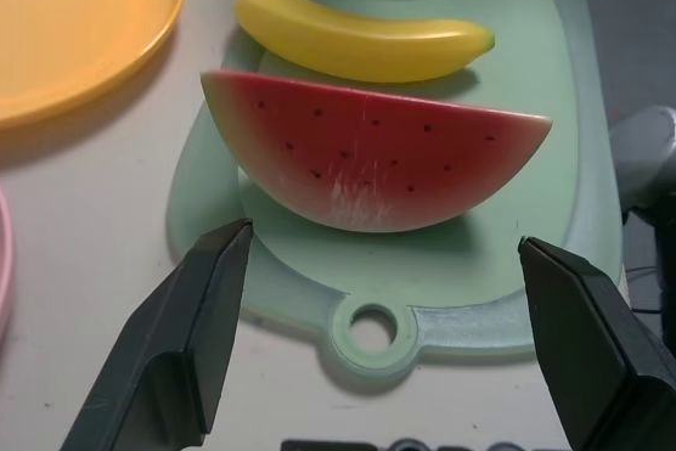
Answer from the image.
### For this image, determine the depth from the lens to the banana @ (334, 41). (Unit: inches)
10.0 in

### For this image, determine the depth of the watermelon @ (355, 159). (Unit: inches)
6.9 in

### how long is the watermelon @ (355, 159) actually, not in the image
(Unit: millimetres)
105 mm

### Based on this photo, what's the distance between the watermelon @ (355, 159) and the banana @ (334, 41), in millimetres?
107 mm

